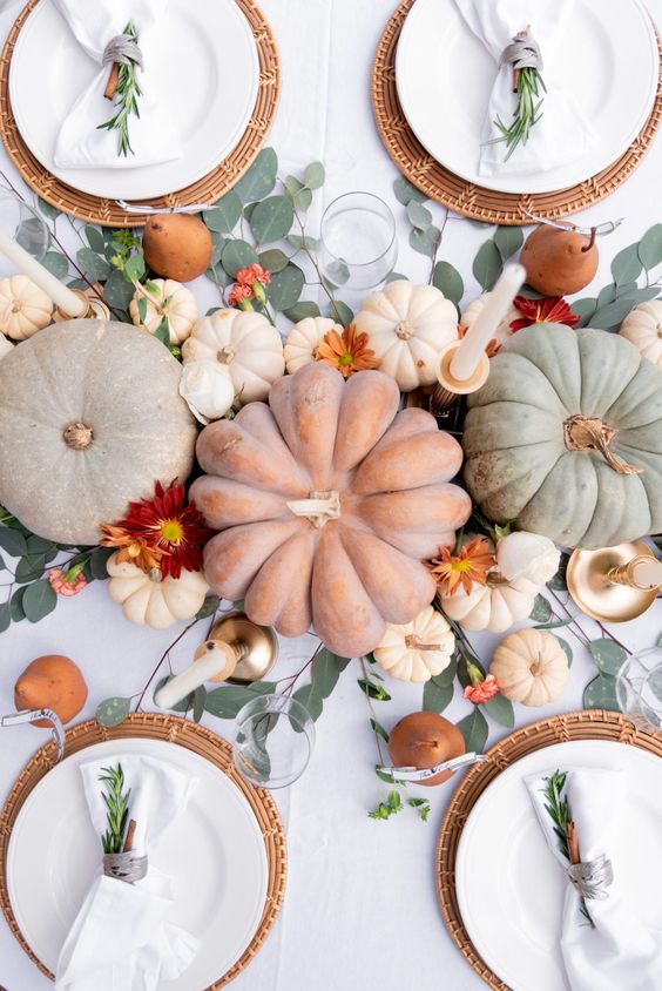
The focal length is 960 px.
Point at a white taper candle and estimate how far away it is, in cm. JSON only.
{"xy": [487, 323], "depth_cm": 79.1}
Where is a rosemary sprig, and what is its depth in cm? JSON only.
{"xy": [125, 100], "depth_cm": 108.1}
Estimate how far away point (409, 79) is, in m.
1.109
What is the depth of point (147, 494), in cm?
99.6
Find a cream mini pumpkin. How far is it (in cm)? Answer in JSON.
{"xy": [409, 330], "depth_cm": 102.7}
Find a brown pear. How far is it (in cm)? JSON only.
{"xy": [559, 260], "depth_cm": 104.9}
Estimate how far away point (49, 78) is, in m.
1.118
